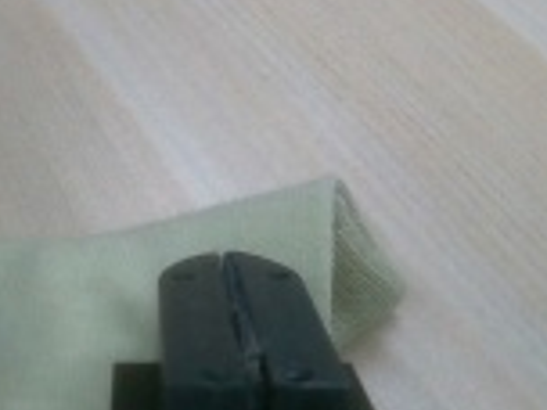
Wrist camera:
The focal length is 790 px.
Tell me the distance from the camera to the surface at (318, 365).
Approx. 3 inches.
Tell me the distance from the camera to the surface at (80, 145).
Approx. 6 inches.
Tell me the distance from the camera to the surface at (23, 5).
Approx. 7 inches.
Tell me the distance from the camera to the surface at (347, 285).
Approx. 5 inches.
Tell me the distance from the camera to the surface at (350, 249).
Approx. 5 inches.
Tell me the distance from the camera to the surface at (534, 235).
Approx. 6 inches.
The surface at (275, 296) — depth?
Approx. 3 inches.
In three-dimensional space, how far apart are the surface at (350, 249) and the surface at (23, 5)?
Approx. 4 inches.
